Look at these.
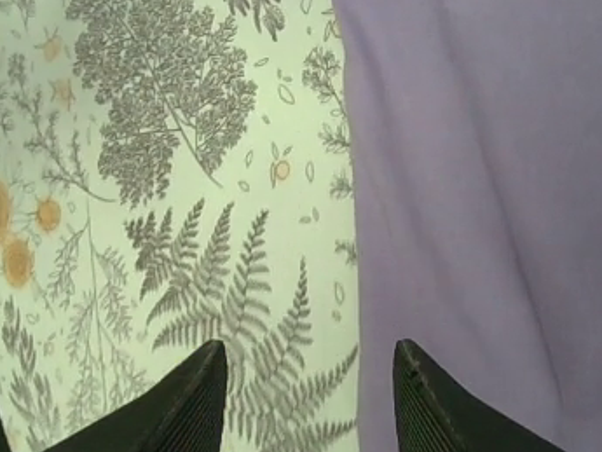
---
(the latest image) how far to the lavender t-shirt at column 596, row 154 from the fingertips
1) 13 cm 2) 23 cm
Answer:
1)
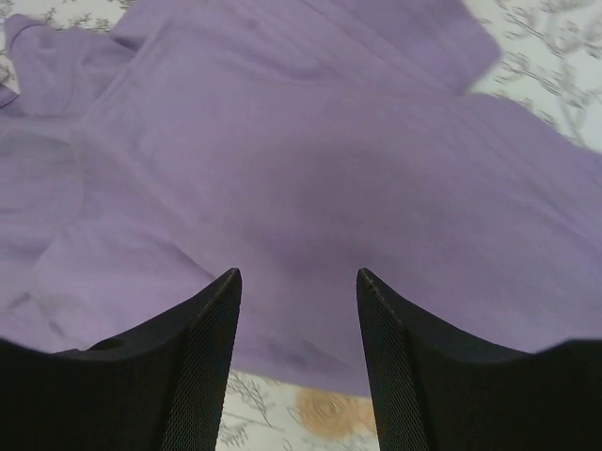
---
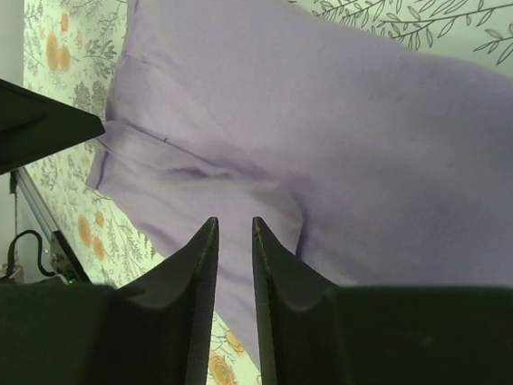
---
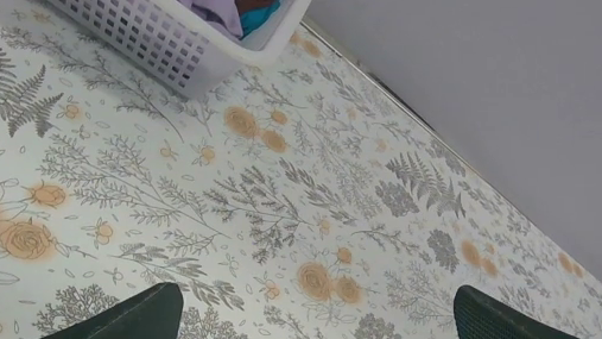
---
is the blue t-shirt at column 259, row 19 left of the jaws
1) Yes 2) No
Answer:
1)
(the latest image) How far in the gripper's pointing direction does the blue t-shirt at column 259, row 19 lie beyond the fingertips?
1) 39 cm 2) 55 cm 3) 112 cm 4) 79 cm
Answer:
1)
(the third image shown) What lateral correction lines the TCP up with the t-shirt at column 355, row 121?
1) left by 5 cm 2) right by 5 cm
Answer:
2)
